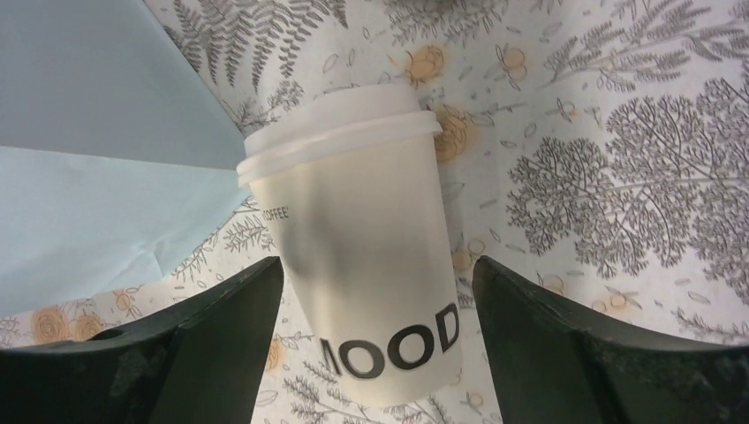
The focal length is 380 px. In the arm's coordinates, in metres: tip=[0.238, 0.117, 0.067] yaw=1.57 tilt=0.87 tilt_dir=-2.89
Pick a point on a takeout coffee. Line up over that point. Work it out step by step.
Takeout coffee: pixel (336, 170)
Where the gripper would land: (376, 263)
Offset right in the picture: about -0.007 m
Offset up in the picture: about 0.035 m
Picture right, in the arm's axes = (cos(yaw), sin(yaw)) = (cos(1.57), sin(1.57)) = (0.001, 1.000)
Picture up, in the arm's axes = (-sin(yaw), cos(yaw)) = (-1.000, 0.001)
Move = offset right * picture right + offset up * picture up = -0.007 * (0.001, 1.000) + 0.035 * (-1.000, 0.001) = (-0.035, -0.007) m
Goal = tip + move = (0.238, 0.117) + (-0.035, -0.007) = (0.203, 0.110) m
Distance to move = sqrt((-0.035)^2 + (-0.007)^2) = 0.036 m
Already lined up (within 0.02 m)? 0.036 >= 0.02, so no
